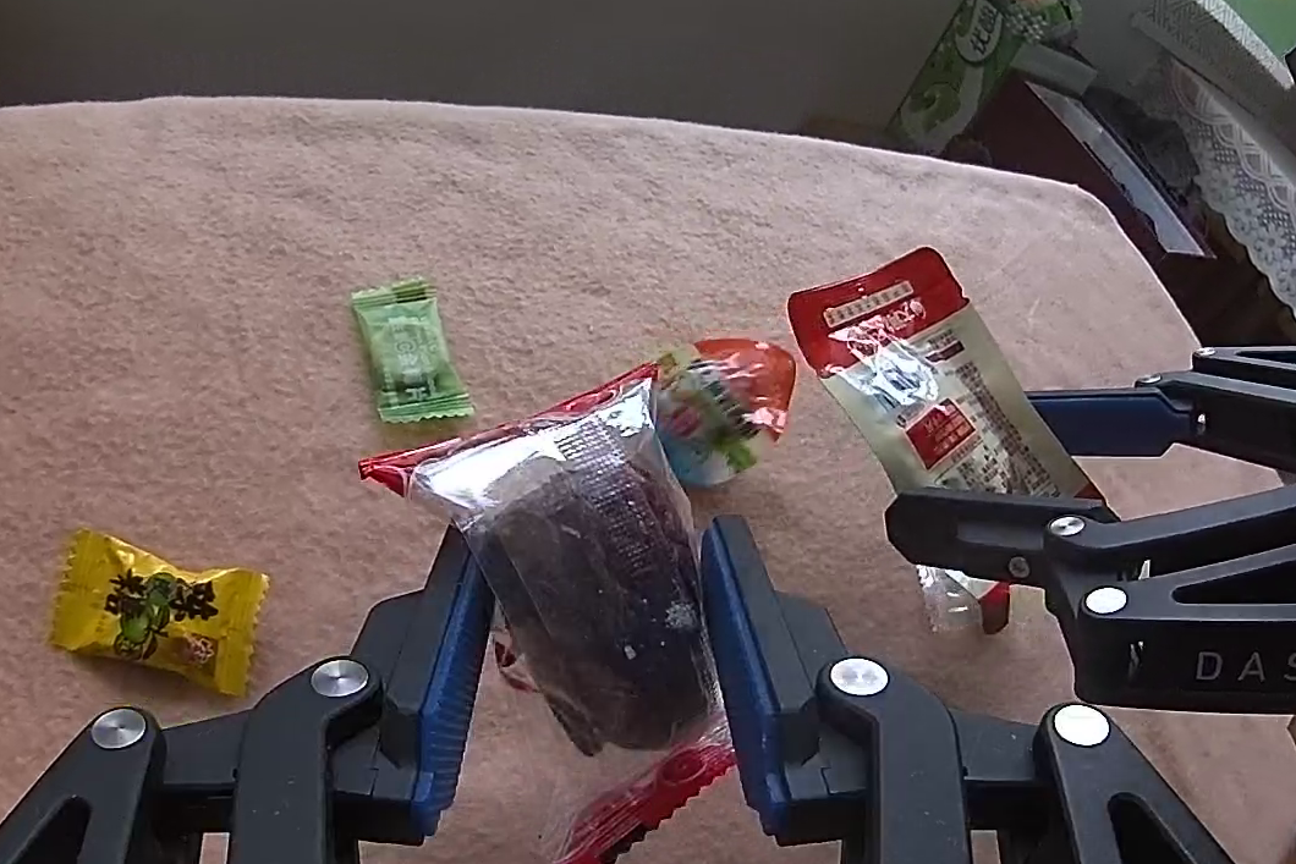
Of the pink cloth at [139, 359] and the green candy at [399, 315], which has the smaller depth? That's the pink cloth.
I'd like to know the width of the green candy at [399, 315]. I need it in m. Looks like 0.022 m.
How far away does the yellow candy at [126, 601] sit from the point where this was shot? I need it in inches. 5.1 in.
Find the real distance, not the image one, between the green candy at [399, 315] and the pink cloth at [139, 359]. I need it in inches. Looks like 2.9 in.
